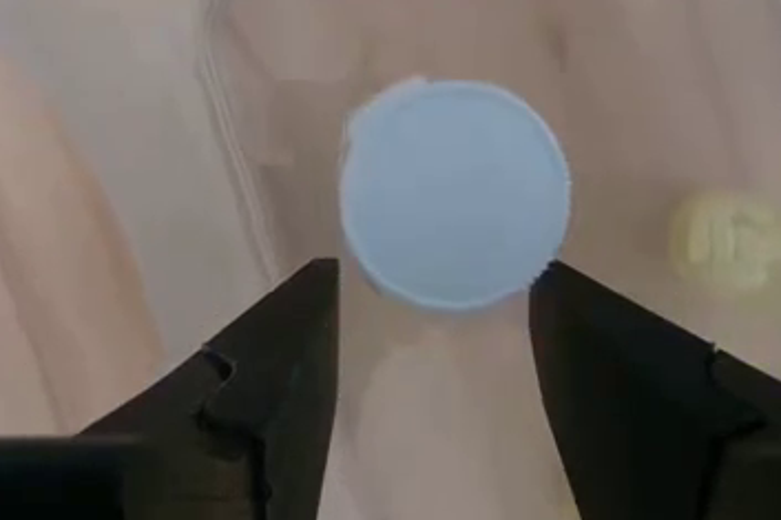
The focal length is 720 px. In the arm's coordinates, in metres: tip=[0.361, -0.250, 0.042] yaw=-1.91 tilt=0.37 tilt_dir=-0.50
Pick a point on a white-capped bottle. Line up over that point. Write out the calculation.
White-capped bottle: pixel (459, 193)
Spot straight below the gripper: (445, 283)
Gap right in the image ≈ -0.002 m
Gap up in the image ≈ 0.014 m
Image right, in the arm's axes = (cos(yaw), sin(yaw)) = (cos(-1.91), sin(-1.91)) = (-0.333, -0.943)
Image up, in the arm's axes = (-sin(yaw), cos(yaw)) = (0.943, -0.333)
Move = gap right × image right + gap up × image up = -0.002 × (-0.333, -0.943) + 0.014 × (0.943, -0.333) = (0.014, -0.003) m
New position = tip + move = (0.361, -0.250) + (0.014, -0.003) = (0.375, -0.253) m
Length of the move = √(0.014² + (-0.003)²) = 0.014 m
Lined up before the move (within 0.02 m)? 0.014 < 0.02, so yes
